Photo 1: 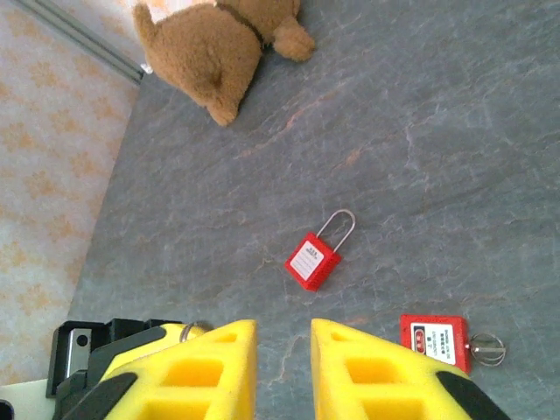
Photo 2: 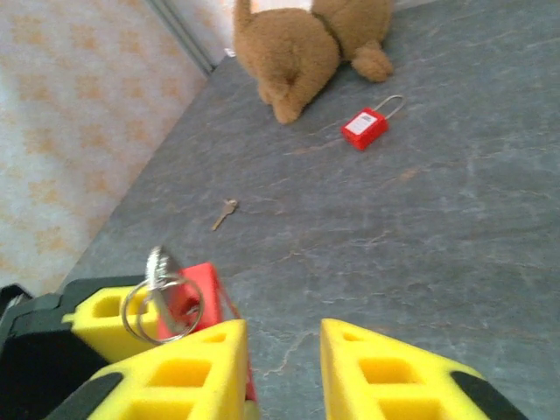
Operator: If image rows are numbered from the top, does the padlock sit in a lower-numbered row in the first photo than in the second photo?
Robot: no
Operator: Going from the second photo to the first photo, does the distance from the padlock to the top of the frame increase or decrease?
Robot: increase
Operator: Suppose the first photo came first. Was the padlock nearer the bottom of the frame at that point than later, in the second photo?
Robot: yes
